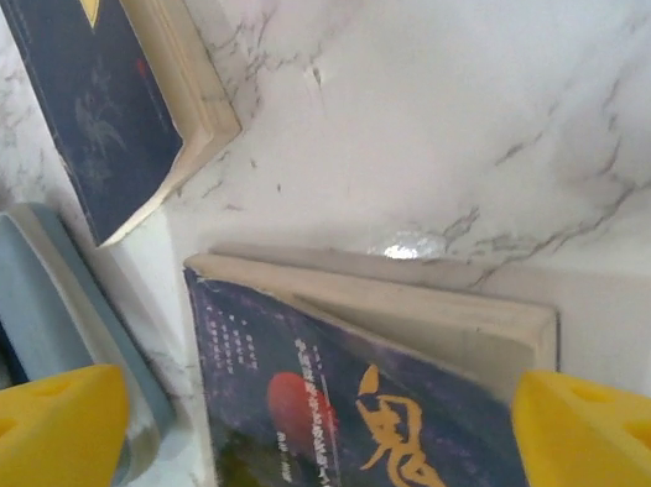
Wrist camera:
in the photo, which way should the gripper shift sideways to get in line with the labelled book?
left
In the camera's frame, what displacement brings the pencil case at pixel (60, 300) to where the labelled book at pixel (72, 67) is? Give left/right, up/down and forward/back.
right 1.9cm / up 12.1cm / back 2.4cm
